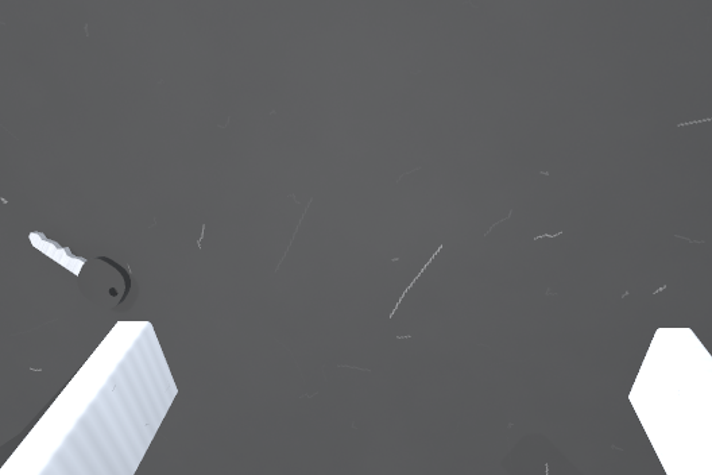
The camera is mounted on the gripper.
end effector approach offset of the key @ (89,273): 8.0 centimetres
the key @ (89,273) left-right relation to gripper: Left
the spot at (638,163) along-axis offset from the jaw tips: 7.5 centimetres
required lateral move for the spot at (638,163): Right
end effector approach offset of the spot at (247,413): 5.7 centimetres
